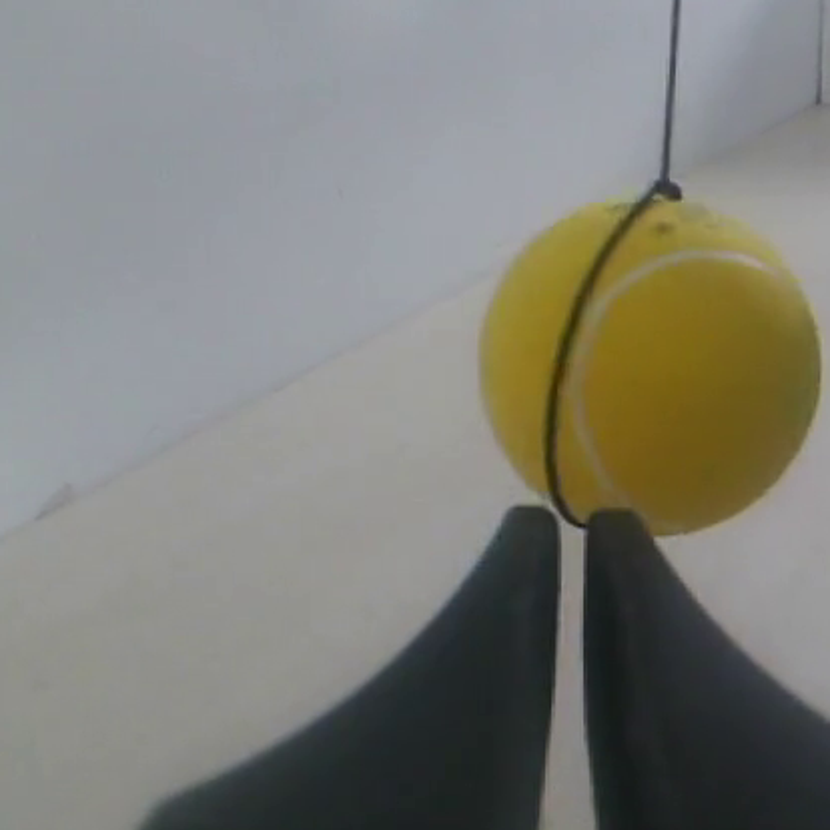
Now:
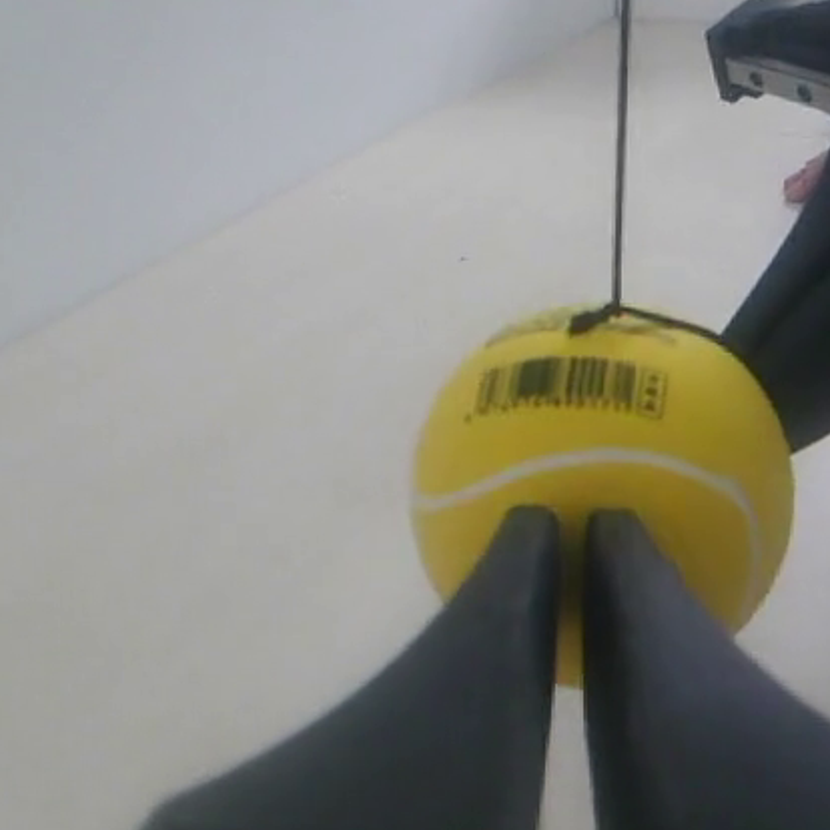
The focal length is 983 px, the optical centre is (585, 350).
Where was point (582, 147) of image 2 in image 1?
[783, 230]
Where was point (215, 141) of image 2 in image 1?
[443, 219]
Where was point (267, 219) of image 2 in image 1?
[483, 291]
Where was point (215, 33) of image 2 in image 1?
[451, 122]
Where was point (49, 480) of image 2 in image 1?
[290, 518]
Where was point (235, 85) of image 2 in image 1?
[464, 169]
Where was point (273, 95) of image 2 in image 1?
[496, 178]
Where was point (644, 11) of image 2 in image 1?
out of view
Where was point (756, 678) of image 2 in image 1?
on the gripper
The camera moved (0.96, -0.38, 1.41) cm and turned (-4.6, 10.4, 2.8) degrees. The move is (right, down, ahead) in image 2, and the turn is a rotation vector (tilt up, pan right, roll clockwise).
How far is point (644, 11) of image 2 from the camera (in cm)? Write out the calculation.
In image 1: out of view, so can't triangulate
Estimated depth ≈ 116.6 cm
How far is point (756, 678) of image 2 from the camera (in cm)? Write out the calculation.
In image 1: it moves with the camera, so can't triangulate
Estimated depth ≈ 7.9 cm
